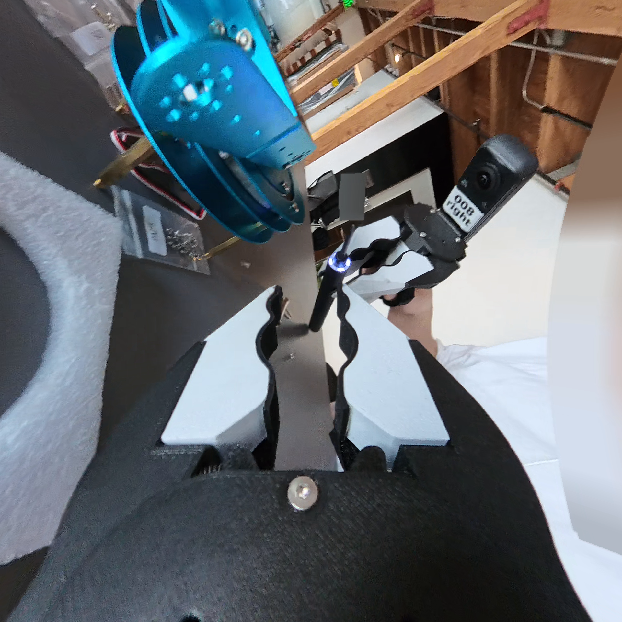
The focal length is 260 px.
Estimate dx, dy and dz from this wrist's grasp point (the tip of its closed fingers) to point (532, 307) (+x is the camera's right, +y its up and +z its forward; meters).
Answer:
(1.769, 0.013, 1.928)

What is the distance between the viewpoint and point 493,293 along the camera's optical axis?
229.7 centimetres

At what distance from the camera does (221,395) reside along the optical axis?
0.244 ft

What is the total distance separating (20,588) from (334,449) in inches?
9.38

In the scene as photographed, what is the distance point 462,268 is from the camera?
260.3 centimetres

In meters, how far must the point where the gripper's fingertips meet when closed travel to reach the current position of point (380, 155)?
5.665

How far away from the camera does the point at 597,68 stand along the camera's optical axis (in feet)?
7.019

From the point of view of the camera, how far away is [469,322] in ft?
7.416

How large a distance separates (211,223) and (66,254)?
0.429 feet

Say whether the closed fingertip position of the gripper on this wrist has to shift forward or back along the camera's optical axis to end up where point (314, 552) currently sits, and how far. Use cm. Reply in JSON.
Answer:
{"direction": "back", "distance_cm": 11.0}

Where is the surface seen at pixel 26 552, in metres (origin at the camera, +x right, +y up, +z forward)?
(-0.069, -0.059, 0.063)

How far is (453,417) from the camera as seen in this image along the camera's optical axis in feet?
0.222

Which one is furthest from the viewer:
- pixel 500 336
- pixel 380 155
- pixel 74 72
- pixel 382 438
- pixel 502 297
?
pixel 380 155

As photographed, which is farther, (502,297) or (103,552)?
(502,297)

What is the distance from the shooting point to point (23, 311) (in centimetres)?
8.9

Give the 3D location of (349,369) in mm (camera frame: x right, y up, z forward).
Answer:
(12, -18, 82)

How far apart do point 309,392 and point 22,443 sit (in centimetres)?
21.6

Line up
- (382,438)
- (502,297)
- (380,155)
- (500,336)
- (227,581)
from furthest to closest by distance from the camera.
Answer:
(380,155) > (502,297) > (500,336) > (382,438) > (227,581)

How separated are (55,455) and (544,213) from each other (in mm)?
3484

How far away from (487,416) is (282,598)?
0.196ft

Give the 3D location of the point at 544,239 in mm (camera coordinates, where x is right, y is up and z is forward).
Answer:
(2106, 644, 2352)

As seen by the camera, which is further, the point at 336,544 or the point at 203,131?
the point at 203,131

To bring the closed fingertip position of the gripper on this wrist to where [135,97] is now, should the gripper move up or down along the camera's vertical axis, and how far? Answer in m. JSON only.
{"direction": "up", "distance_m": 0.024}

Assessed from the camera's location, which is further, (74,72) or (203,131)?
(74,72)

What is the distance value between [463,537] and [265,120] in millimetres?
111

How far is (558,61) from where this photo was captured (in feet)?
7.010

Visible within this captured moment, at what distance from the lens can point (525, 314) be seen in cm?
207.7
